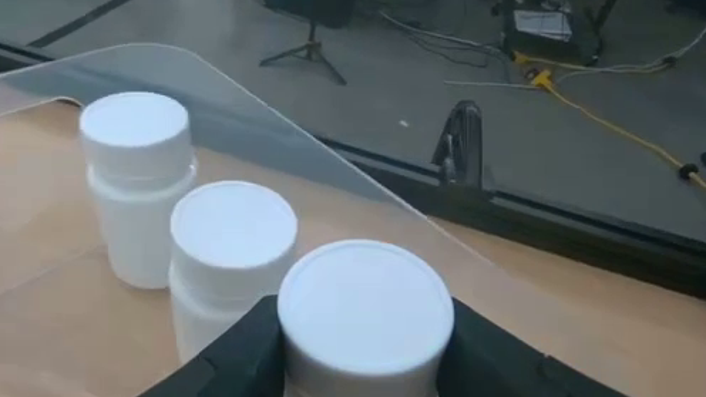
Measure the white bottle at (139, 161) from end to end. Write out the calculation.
Real span ≈ 8.0 cm
Edges: (128, 93), (160, 288)
Apparent span = √((160 − 128)² + (288 − 93)²) = 198 px
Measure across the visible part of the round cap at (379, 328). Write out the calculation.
Real span ≈ 3.2 cm
Edges: (283, 328), (451, 328)
Apparent span = 451 − 283 = 168 px
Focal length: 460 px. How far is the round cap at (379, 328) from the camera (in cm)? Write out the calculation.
Depth = focal length × real span ÷ apparent span = 460 × 3.2 ÷ 168 = 8.8 cm
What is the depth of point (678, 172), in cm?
186.9
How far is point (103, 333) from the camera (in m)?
0.18
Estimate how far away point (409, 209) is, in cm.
26.2
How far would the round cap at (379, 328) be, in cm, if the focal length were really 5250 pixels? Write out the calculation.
Depth = focal length × real span ÷ apparent span = 5250 × 3.2 ÷ 168 = 100.0 cm
